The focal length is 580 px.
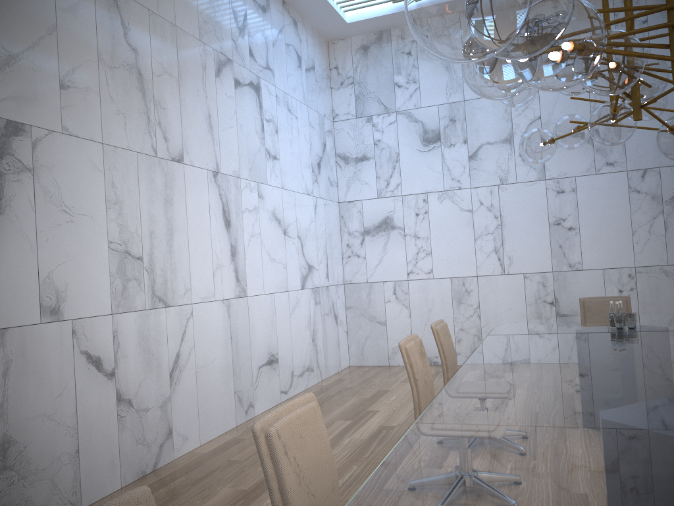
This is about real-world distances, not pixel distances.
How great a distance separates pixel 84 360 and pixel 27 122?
159cm

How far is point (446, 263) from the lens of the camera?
330 inches

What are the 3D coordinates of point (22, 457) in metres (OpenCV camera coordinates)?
(-1.86, 1.21, 3.45)

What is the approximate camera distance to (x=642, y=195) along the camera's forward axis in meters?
7.51

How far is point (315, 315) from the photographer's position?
7787mm

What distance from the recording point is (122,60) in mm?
4547

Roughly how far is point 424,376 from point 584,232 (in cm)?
495

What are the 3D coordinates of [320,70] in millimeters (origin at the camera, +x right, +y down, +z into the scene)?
(-248, -2690, 8626)

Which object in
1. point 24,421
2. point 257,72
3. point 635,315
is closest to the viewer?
point 24,421

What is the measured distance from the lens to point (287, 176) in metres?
7.26

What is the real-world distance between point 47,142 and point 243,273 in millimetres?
2609

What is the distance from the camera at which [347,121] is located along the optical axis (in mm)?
8917

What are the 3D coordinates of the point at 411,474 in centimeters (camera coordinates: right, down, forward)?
(22, 66, 175)

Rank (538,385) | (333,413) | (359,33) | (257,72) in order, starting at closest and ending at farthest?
1. (538,385)
2. (333,413)
3. (257,72)
4. (359,33)

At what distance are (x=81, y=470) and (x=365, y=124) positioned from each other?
6360 millimetres

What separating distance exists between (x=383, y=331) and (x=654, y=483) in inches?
282

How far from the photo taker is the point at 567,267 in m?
7.82

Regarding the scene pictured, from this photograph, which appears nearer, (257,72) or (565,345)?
(565,345)

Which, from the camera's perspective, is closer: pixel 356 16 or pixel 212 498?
pixel 212 498

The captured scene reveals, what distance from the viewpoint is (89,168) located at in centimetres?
413

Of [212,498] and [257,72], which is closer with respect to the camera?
[212,498]

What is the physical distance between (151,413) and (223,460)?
69cm

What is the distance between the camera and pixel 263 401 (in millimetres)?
6269
